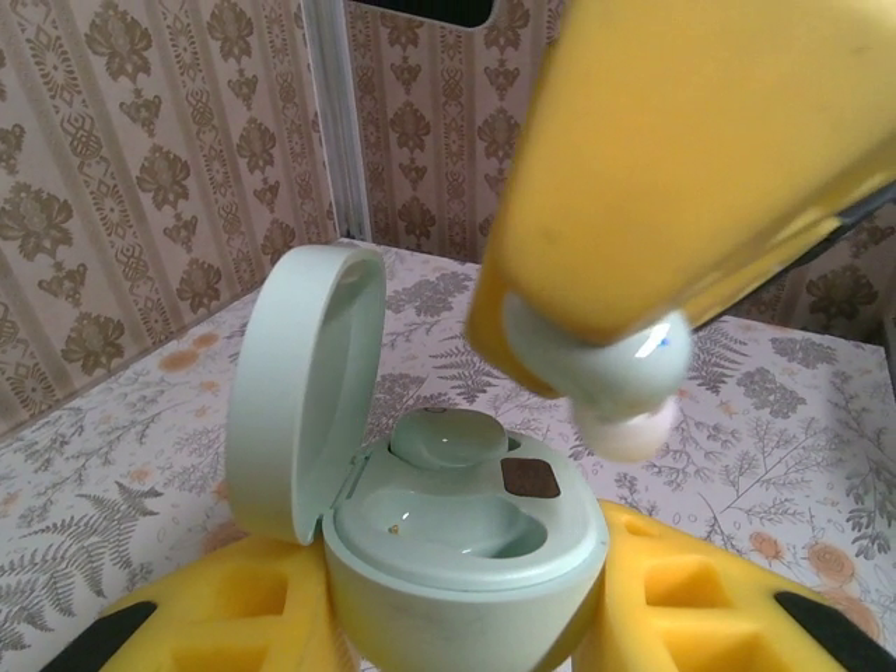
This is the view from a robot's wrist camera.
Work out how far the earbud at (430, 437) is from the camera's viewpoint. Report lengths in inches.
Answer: approximately 3.6 inches
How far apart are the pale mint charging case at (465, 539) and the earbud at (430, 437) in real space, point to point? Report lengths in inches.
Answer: approximately 0.8 inches
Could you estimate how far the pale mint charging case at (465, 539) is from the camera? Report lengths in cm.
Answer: approximately 7.4 centimetres
